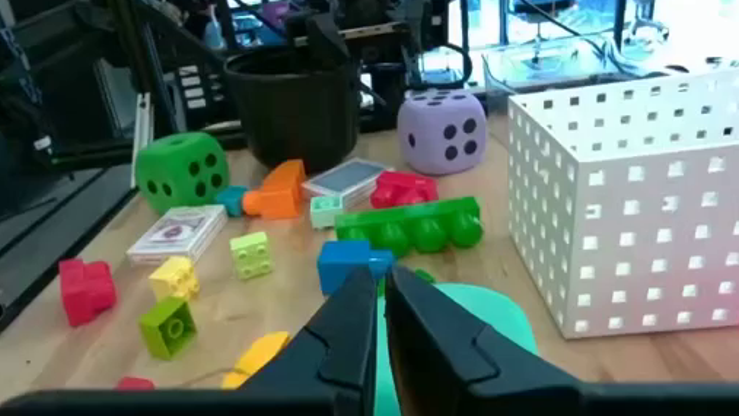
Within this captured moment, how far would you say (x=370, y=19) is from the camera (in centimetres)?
54.8

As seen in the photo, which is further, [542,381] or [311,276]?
[311,276]

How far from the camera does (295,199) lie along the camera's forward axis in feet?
1.656

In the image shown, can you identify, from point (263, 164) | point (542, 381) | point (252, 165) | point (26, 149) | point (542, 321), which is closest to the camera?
point (542, 381)

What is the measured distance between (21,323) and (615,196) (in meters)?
0.462

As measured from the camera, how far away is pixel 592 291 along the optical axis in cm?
29.2

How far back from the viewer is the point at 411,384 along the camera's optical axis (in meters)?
0.085

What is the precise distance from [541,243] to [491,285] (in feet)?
0.180

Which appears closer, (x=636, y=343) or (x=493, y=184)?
(x=636, y=343)

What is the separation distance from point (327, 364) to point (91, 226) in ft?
1.916

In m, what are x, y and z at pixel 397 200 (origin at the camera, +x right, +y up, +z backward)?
(0.027, 0.007, -0.478)

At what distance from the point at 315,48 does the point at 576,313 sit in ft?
1.296

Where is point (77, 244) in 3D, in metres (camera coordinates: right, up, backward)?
(-0.324, -0.040, -0.510)

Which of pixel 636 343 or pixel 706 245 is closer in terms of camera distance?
pixel 706 245

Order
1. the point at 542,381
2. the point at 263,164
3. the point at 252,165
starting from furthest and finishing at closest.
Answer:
the point at 252,165 > the point at 263,164 > the point at 542,381

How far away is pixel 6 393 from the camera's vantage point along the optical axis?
31.7cm

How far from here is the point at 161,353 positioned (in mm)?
329

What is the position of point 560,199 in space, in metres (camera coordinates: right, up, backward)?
(0.112, 0.005, -0.286)

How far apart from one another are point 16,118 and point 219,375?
67.5 centimetres

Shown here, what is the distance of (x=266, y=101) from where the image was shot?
1.834ft

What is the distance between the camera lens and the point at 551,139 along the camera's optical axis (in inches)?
11.51

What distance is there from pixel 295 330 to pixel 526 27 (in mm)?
4127

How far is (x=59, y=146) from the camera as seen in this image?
0.810m
